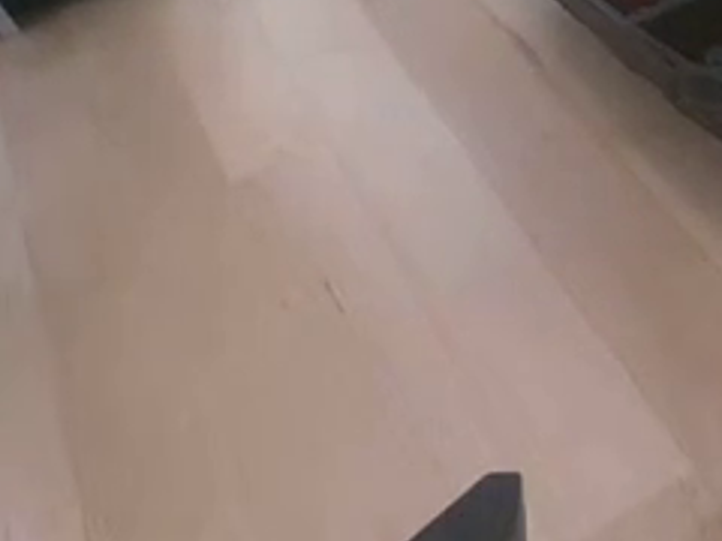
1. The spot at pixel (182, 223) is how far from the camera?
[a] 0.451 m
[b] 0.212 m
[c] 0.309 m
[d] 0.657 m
a
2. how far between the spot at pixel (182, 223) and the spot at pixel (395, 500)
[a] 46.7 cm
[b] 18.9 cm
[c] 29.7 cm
b
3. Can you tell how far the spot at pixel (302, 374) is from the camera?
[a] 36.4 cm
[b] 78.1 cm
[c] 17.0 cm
a
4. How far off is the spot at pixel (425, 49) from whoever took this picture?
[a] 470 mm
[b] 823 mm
a
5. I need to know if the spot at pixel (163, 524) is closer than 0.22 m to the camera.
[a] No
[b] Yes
a
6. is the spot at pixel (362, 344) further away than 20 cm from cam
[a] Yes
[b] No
a
